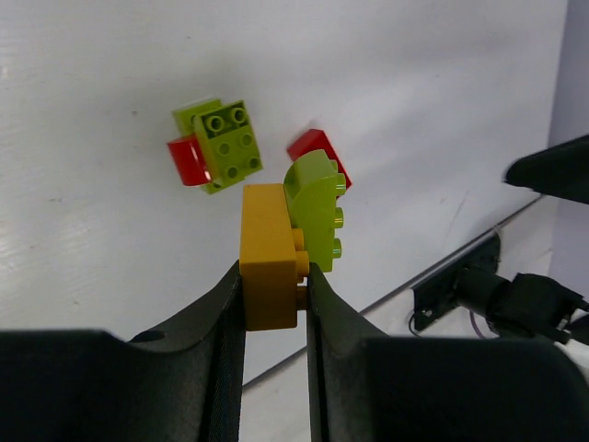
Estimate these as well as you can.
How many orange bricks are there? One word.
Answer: One
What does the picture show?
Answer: A black gripper holds an orange toy brick above a pale surface with a few green and red bricks on it.
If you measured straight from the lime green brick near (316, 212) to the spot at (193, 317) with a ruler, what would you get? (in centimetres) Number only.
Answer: 7.3
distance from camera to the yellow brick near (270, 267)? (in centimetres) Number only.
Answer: 11.9
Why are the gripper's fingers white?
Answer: They aren't white; they're black.
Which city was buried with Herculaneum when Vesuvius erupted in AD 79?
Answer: Pompeii was buried by the same eruption.
